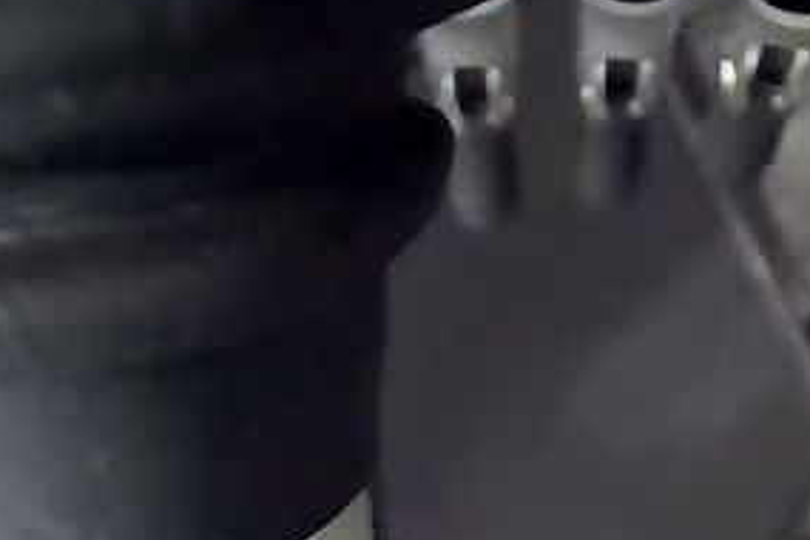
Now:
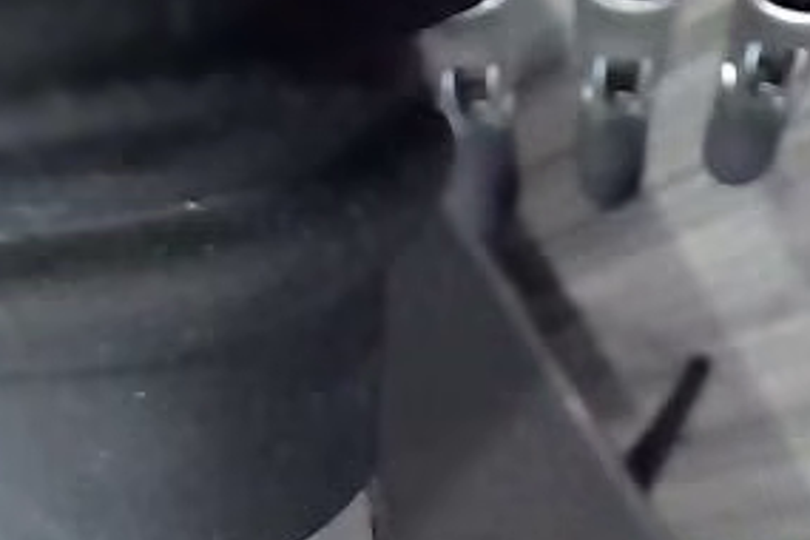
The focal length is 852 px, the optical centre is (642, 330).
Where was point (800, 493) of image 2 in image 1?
out of view
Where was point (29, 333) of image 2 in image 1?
on the gripper
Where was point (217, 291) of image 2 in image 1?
on the gripper
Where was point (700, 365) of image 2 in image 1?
out of view
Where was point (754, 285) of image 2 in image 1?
out of view
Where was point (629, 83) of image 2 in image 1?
on the gripper
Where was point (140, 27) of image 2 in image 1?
on the gripper
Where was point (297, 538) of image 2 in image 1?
on the gripper
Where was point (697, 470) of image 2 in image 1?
out of view
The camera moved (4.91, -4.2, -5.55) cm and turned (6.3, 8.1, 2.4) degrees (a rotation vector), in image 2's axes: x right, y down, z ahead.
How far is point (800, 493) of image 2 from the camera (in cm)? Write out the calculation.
Match in image 1: out of view, so can't triangulate
Depth ≈ 91.6 cm
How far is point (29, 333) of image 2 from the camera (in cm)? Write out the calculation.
Match in image 1: it moves with the camera, so can't triangulate
Depth ≈ 5.2 cm
